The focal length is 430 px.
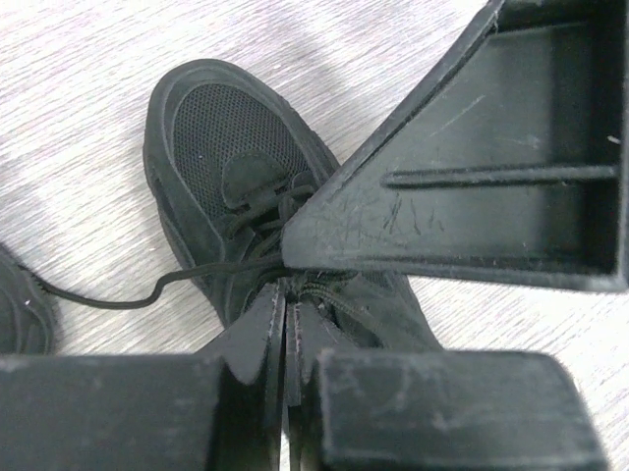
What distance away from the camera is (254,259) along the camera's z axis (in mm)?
177

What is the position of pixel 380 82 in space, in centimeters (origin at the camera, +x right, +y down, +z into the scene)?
(4.3, -10.0, 28.0)

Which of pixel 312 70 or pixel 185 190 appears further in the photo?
pixel 312 70

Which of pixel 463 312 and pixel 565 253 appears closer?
pixel 565 253

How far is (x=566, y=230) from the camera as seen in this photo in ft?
0.331

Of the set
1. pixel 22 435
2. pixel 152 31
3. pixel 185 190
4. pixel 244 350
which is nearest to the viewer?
pixel 22 435

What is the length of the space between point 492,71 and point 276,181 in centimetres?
10.9

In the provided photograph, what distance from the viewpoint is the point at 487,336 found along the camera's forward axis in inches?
10.81

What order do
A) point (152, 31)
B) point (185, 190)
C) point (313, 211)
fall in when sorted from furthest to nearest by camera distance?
1. point (152, 31)
2. point (185, 190)
3. point (313, 211)

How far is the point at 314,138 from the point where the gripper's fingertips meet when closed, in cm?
8.3

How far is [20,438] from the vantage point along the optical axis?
0.029 m

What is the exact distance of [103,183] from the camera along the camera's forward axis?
0.782ft

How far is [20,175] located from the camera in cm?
23.0

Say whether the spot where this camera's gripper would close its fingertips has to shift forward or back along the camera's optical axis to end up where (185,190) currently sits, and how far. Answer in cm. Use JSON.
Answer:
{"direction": "forward", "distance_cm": 4.0}

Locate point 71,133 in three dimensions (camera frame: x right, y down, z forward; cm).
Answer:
(-14.1, -5.9, 23.8)

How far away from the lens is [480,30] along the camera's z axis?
9.2cm

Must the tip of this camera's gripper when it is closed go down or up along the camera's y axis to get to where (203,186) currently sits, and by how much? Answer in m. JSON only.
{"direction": "up", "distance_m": 0.041}

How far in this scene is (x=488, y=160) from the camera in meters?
0.103

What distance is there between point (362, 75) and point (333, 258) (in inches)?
7.75

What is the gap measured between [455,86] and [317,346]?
0.224ft

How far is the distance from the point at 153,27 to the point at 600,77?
0.810 ft

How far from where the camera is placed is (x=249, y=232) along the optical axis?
7.16 inches

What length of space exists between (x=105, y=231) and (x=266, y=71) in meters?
0.138

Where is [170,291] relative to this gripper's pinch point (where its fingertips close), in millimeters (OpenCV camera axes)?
(-71, 14, 90)

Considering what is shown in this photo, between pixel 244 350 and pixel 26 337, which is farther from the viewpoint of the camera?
pixel 26 337

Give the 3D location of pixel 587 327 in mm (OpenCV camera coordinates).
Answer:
(180, 61, 289)

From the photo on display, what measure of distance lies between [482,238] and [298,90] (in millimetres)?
194
